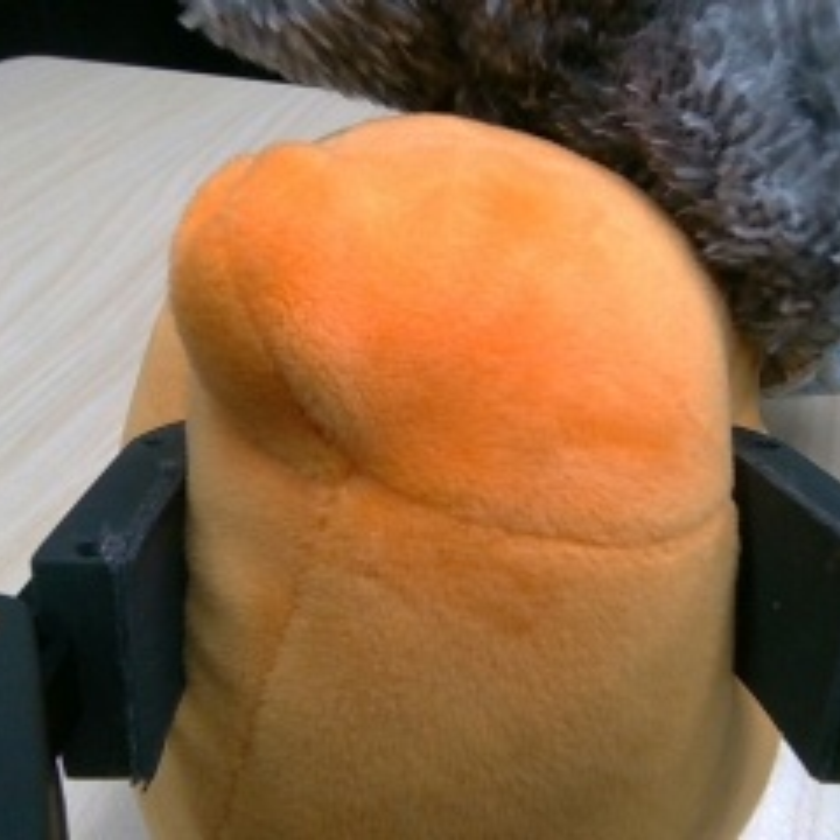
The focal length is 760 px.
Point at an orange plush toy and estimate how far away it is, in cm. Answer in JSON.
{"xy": [449, 372], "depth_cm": 6.6}
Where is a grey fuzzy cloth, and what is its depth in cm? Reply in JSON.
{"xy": [754, 103], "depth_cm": 10.0}
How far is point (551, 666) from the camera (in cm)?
6.8
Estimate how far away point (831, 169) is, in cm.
9.9
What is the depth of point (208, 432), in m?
0.075
